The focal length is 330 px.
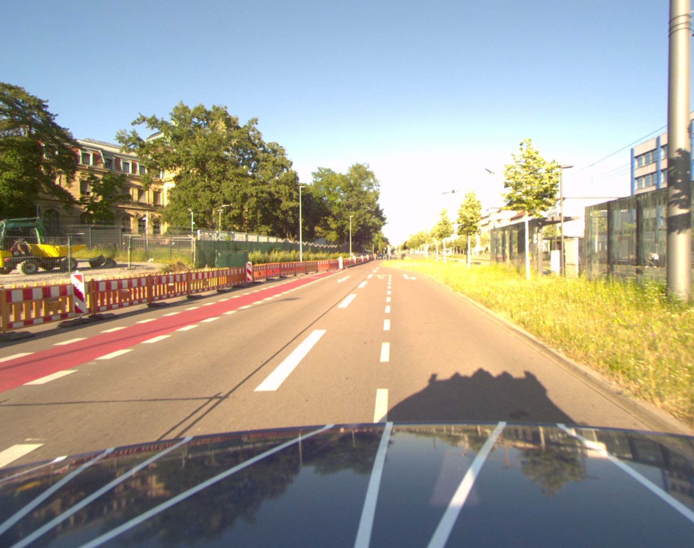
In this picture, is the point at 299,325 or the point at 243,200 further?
the point at 243,200

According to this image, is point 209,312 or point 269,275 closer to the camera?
point 209,312

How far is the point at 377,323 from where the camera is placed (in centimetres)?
809

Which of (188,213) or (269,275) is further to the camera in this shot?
(188,213)

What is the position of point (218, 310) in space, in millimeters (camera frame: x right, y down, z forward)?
(-4139, 1165, 11557)

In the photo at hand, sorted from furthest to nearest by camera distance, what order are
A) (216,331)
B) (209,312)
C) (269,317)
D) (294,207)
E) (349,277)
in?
(294,207) > (349,277) > (209,312) > (269,317) > (216,331)

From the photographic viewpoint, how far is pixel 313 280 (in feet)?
73.4

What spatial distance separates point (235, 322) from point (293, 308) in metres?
2.27

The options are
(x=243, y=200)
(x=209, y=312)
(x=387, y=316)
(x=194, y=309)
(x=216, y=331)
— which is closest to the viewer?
(x=216, y=331)

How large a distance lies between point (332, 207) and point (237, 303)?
6159 cm

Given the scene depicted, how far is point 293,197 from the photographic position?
163 feet

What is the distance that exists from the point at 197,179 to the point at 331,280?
3532 centimetres

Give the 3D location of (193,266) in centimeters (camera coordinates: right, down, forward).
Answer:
(-952, -52, 2230)

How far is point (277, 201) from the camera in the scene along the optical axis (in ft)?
199

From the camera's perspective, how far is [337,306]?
11.1 m

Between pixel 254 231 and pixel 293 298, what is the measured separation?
1465 inches

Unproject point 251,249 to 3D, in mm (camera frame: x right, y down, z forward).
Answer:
(-8629, -2246, 31759)

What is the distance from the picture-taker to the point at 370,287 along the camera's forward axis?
16.5 meters

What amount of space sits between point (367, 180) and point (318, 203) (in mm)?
13630

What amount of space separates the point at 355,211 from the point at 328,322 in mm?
65688

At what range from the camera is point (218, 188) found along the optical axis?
4771 centimetres

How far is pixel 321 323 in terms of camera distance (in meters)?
8.53

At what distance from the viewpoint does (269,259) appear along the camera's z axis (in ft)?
100
